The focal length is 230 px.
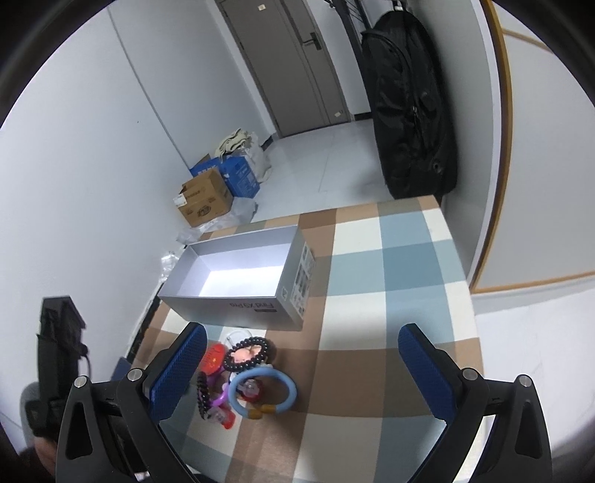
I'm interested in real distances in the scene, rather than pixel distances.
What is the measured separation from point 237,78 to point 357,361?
8.341 feet

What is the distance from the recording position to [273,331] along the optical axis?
0.781 feet

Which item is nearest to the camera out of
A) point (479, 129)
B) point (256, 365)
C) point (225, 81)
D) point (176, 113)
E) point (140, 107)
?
point (256, 365)

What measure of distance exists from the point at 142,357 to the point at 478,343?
0.43 m

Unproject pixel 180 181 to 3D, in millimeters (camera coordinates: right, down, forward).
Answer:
(-747, -467, 1187)

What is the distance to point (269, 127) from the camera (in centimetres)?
227.5

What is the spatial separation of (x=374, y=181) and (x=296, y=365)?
3.779ft

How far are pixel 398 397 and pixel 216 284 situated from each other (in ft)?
0.92

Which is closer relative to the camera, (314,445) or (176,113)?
(314,445)

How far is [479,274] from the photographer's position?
1.318 ft

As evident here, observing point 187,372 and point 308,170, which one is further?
point 308,170

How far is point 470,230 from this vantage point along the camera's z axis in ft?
1.23

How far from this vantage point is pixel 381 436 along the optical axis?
131 mm

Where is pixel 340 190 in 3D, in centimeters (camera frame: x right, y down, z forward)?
(19.8, -36.8, 119.1)

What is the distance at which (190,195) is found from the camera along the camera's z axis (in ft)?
3.51

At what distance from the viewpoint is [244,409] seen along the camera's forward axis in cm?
15.3

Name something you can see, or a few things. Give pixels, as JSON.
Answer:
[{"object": "light-blue ring", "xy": [262, 395]}]

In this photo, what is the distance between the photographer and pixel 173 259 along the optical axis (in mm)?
1038
